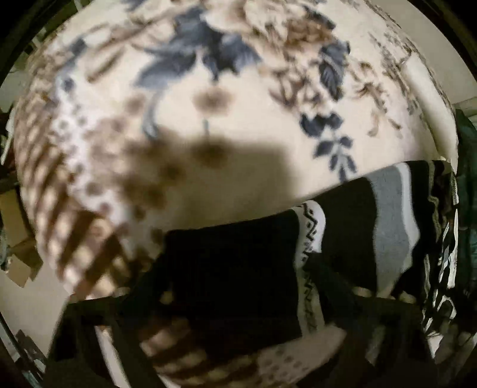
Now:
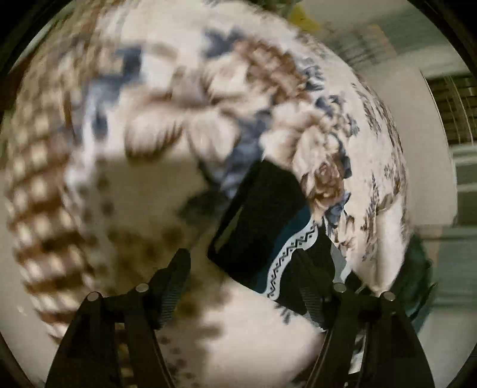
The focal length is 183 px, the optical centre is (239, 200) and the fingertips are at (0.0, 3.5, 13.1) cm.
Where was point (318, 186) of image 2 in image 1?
[294, 31]
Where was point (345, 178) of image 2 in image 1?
[331, 29]
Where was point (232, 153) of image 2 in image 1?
[174, 33]
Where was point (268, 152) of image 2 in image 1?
[211, 20]
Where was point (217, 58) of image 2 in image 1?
[142, 5]
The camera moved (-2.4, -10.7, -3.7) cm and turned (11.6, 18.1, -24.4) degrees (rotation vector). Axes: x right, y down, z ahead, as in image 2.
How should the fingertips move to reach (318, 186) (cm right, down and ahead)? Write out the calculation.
In image 1: (294, 31)
Lens distortion: too large to triangulate
Depth by eye: about 21.6 cm
Right of the camera: about 10.0 cm
Down from the camera: about -1.7 cm
From the fingertips = (right, down, depth) - fingertips = (10.0, -1.7, 21.6) - (0.0, 3.5, 13.1) = (10.0, -5.2, 8.5) cm
Would the fingertips close on that exact spot? no
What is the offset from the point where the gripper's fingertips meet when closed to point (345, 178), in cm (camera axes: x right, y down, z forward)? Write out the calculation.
In image 1: (331, 29)
Lens distortion: too large to triangulate
Depth by eye: about 26.2 cm
Right of the camera: about 17.4 cm
Down from the camera: about -3.5 cm
From the fingertips = (right, down, depth) - fingertips = (17.4, -3.5, 26.2) - (0.0, 3.5, 13.1) = (17.4, -7.0, 13.1) cm
Would the fingertips close on that exact spot? no
